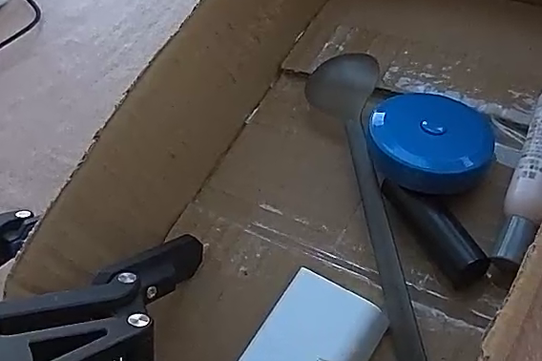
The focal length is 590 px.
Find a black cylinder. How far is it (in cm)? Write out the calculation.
Location: (437, 232)
Opposite edges: (397, 185), (479, 281)
Span in pixels = √((479 - 397)² + (281 - 185)²) = 126 px
True span ≈ 4.8 cm
Distance from the camera = focal length × true span / span in pixels = 590 × 4.8 / 126 = 22.5 cm
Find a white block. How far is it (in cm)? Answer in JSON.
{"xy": [318, 347], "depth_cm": 19.1}
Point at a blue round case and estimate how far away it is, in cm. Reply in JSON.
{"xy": [432, 143], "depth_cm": 21.7}
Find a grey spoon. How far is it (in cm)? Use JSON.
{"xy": [385, 222], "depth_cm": 22.5}
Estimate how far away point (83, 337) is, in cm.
16.9
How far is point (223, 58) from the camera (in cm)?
26.2
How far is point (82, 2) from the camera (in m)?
0.404
